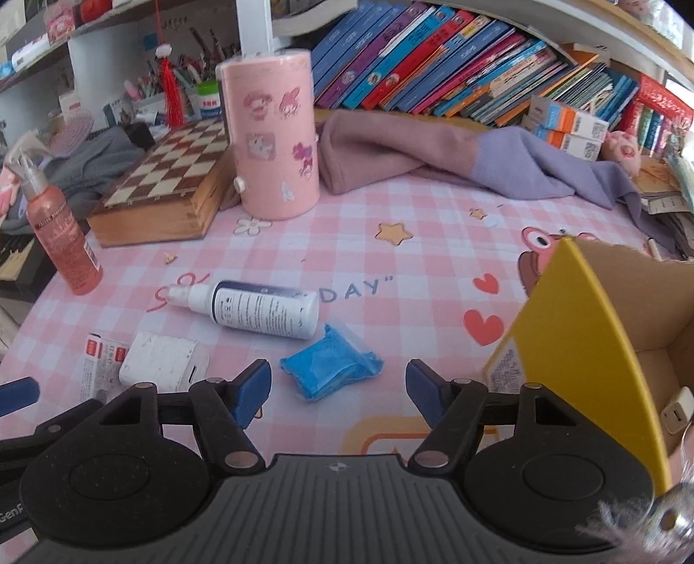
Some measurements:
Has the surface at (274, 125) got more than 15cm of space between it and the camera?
yes
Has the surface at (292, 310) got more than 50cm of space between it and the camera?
no
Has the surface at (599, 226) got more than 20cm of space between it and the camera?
yes
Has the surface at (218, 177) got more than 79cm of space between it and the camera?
no
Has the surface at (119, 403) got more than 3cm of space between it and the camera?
yes
